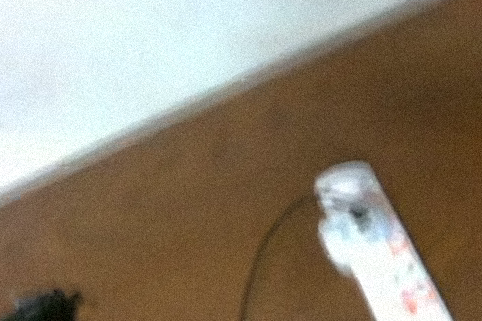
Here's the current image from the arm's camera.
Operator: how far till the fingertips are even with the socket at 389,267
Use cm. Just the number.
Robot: 29.9
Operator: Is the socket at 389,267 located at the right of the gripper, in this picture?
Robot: yes
